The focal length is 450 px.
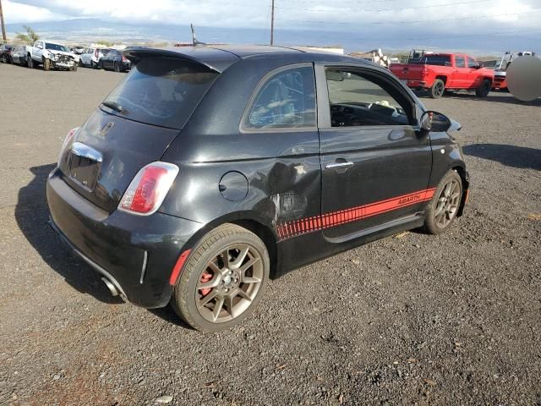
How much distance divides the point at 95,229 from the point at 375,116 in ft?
8.73

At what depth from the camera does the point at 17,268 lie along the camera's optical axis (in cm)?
351

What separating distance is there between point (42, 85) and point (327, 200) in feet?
60.8

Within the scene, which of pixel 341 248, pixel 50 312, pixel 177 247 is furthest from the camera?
pixel 341 248

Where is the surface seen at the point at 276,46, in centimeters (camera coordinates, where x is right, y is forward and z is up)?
(5, 360, 126)

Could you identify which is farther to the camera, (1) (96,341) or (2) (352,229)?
(2) (352,229)

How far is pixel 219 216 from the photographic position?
263 cm

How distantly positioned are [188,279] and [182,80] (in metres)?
1.29

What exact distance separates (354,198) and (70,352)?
2.22m

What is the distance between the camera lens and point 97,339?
9.12 feet

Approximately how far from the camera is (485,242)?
4.57 metres

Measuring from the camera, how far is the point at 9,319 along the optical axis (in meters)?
2.90

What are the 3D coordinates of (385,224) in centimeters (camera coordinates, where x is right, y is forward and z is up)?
(101, 392, -19)

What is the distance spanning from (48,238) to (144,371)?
2.03 metres

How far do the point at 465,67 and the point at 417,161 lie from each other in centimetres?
1896

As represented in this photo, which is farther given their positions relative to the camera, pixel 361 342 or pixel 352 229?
pixel 352 229

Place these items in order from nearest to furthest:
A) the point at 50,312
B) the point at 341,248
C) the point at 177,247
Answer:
the point at 177,247
the point at 50,312
the point at 341,248

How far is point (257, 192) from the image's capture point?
2826 millimetres

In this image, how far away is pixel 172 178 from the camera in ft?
8.31

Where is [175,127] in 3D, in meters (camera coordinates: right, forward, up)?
(-0.58, 2.70, 0.46)

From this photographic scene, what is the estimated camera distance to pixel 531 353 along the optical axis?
9.44ft

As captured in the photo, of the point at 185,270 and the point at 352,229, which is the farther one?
the point at 352,229

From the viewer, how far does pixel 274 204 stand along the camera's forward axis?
2.94m
